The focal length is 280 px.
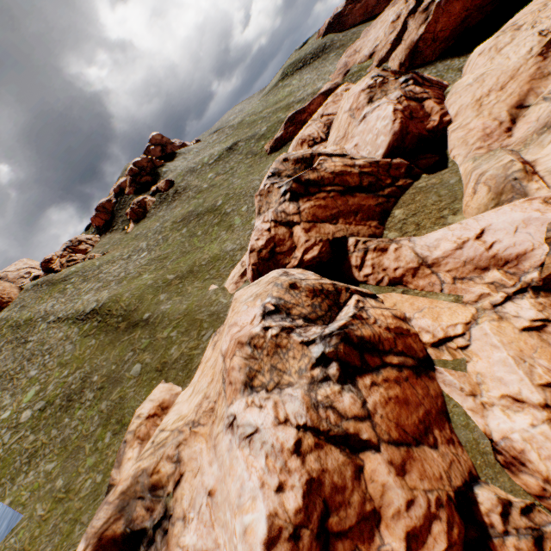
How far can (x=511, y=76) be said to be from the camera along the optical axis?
22.5 metres

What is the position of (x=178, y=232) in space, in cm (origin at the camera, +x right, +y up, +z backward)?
(-1561, 687, -4441)

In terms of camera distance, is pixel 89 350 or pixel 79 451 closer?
pixel 79 451

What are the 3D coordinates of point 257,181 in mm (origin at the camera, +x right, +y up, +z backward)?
(-2619, 13987, -40875)

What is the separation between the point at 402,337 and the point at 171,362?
19101mm

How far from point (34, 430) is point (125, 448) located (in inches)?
613

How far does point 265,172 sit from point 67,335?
114 ft

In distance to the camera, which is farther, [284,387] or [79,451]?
[79,451]

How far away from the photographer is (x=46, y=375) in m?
31.0

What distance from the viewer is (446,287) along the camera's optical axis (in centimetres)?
1625

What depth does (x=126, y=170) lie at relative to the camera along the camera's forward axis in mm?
67438

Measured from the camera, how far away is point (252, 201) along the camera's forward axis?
124ft

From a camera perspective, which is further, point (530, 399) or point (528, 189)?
point (528, 189)

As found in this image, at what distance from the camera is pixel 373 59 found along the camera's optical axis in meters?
47.5

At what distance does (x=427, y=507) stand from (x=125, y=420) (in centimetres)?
2217

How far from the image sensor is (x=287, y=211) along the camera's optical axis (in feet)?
75.5

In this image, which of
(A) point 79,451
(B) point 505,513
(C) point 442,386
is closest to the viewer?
(B) point 505,513

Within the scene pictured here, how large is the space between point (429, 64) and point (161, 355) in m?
48.5

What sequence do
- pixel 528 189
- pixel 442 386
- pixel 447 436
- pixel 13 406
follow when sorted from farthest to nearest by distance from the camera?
pixel 13 406 → pixel 528 189 → pixel 442 386 → pixel 447 436

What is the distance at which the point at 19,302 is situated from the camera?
4778 centimetres

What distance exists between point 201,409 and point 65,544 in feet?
41.1

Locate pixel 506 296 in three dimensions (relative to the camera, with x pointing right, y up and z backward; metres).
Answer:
(11.50, -1.05, -13.70)

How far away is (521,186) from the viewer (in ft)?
51.1
